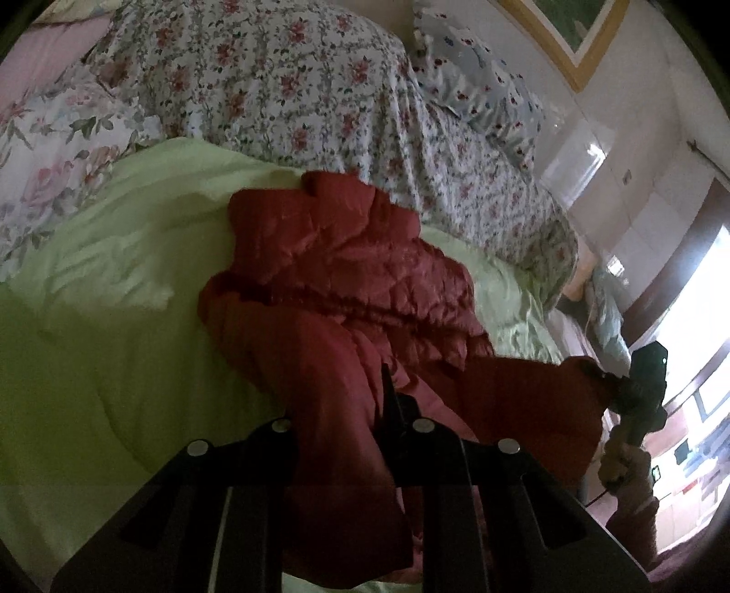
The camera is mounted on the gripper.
| farther-by the surface at (346,127) vs the floral duvet at (319,91) | 69 mm |
| further back: the surface at (446,517) or the surface at (380,68) | the surface at (380,68) |
| measured depth of the surface at (227,182) | 412 mm |
| far object the surface at (159,197) vs the surface at (203,289) | the surface at (159,197) |
| distance from the floral duvet at (319,91) to the surface at (346,127) | 97 mm |
